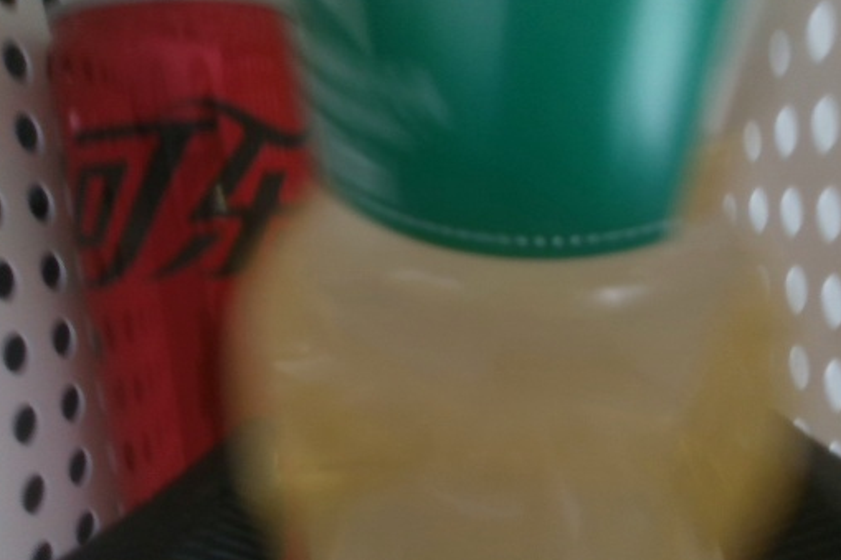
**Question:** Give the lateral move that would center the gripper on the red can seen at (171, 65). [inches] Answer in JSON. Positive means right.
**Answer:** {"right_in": -3.0}

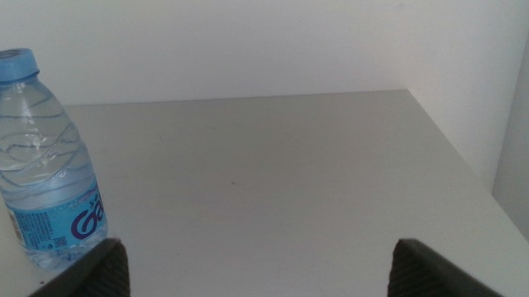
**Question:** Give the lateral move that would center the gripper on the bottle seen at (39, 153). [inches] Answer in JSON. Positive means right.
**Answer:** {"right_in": -5.4}

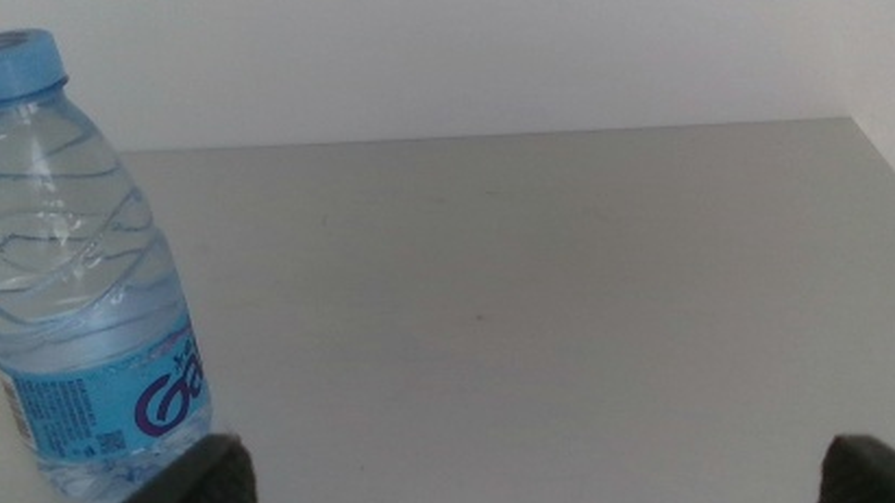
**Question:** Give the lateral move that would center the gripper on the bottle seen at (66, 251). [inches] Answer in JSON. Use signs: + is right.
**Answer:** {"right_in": -5.4}

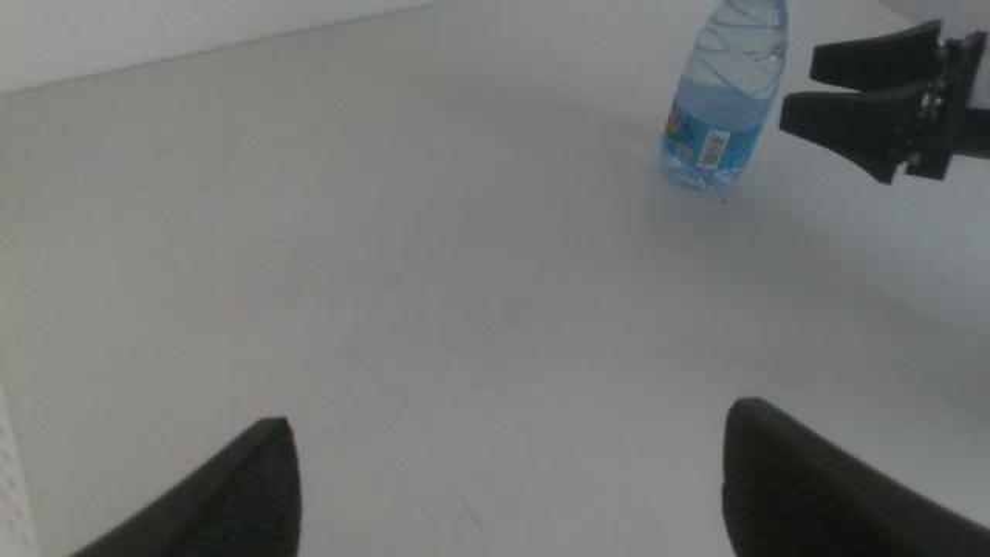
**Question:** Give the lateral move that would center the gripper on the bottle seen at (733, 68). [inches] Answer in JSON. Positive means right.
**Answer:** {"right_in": 5.8}

